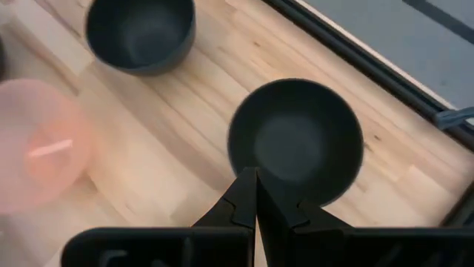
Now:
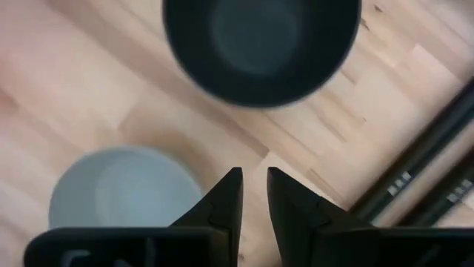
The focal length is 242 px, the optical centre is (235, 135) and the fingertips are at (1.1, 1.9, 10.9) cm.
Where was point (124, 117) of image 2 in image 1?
[176, 207]
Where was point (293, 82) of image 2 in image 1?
[319, 191]
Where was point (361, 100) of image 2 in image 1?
[372, 206]
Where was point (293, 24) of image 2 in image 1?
[316, 147]
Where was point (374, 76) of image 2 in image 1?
[380, 187]
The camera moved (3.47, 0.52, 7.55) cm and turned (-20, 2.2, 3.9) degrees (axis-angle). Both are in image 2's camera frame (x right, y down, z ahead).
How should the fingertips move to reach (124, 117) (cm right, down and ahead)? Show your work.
Match in image 1: (176, 207)
Lens distortion: small
Corrected for the turn = (176, 207) rotated by (20, -2.2, -3.9) degrees = (171, 125)
Shift in x = 171 − 124 = 47 px
Pixels from centre = 171 − 235 = -64 px
Depth = (focal length × move right − pixels from centre × move ahead) / shift = (242 × 3.47 − (-64) × 7.55) / 47 = (839.74 − (-483.2)) / 47 = 1322.94 / 47 = 28.1 cm
Right of the camera = (x − centre x) × depth / focal length = (124 − 235) × 28.1 / 242 = -12.9 cm
Down from the camera = (y − centre y) × depth / focal length = (117 − 135) × 28.1 / 242 = -2.1 cm
From the fingertips = (right, down, depth) − fingertips = (-12.9, -2.1, 28.1) − (1.1, 1.9, 10.9) = (-14.0, -4.0, 17.2) cm
Between the fingers? no
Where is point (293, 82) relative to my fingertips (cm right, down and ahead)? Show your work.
Match in image 1: (319, 191)
Lens distortion: small
Corrected for the turn = (319, 191) rotated by (20, -2.2, -3.9) degrees = (308, 100)
Shift in y = 100 − 82 = 18 px
Pixels from centre = 100 − 135 = -35 px
Depth = (focal length × move down − pixels from centre × move ahead) / shift = (242 × 0.52 − (-35) × 7.55) / 18 = (125.84 − (-264.25)) / 18 = 390.09 / 18 = 21.7 cm
Right of the camera = (x − centre x) × depth / focal length = (293 − 235) × 21.7 / 242 = 5.2 cm
Down from the camera = (y − centre y) × depth / focal length = (82 − 135) × 21.7 / 242 = -4.8 cm
From the fingertips = (right, down, depth) − fingertips = (5.2, -4.8, 21.7) − (1.1, 1.9, 10.9) = (4.1, -6.7, 10.8) cm
Between the fingers? no
